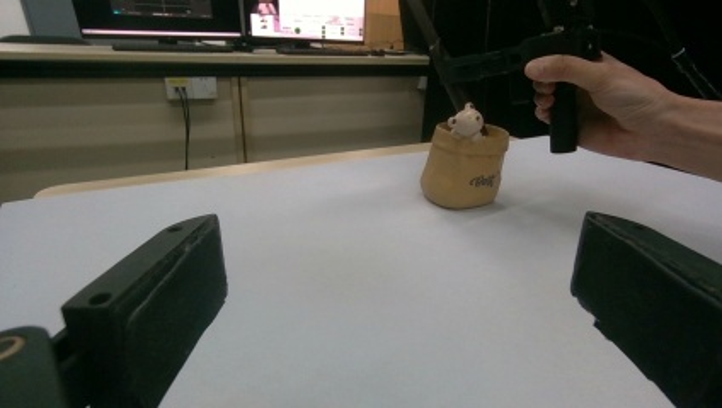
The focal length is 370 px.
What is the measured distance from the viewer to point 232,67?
1336mm

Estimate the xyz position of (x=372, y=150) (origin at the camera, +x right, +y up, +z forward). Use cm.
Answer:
(1.8, 9.4, 64.6)

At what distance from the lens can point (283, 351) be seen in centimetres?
20.7

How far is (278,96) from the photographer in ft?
4.97

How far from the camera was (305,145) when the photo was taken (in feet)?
5.47

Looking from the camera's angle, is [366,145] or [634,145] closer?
[634,145]

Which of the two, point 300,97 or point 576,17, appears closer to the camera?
point 576,17

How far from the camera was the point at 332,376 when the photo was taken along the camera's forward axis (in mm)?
193

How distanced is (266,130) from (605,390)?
1.52 m

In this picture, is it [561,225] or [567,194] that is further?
[567,194]

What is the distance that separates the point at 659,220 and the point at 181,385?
45.9 centimetres

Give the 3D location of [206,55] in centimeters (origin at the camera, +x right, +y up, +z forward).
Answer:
(-55.1, 53.3, 131.1)

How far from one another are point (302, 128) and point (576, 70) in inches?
55.59

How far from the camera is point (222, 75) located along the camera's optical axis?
132.4cm

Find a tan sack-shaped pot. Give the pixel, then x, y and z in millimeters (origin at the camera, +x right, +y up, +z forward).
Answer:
(465, 167), at (103, 37, 365)

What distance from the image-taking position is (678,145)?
11.32 inches

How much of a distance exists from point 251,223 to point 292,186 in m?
0.09

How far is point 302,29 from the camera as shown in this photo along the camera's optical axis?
5.765 ft
